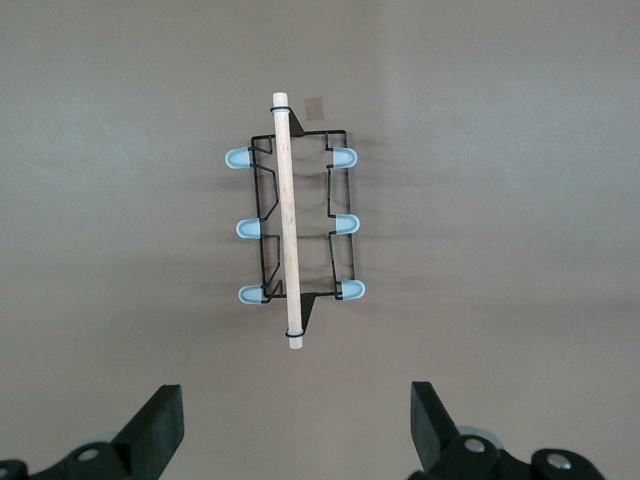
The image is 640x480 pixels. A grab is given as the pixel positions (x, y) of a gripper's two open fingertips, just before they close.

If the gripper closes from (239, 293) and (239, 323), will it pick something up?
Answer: No

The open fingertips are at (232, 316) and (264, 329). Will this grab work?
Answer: No

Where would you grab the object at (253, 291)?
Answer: [[255, 275], [256, 306]]

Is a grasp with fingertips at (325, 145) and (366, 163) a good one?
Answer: Yes

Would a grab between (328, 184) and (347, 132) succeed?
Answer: Yes

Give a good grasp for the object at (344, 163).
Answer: [[325, 159], [362, 159]]

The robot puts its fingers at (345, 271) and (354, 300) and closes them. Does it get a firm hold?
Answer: Yes

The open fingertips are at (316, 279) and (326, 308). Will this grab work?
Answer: No

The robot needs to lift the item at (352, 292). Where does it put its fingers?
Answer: [[346, 271], [352, 301]]

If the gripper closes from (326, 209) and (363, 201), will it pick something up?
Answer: No

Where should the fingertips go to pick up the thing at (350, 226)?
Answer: [[328, 225], [365, 220]]

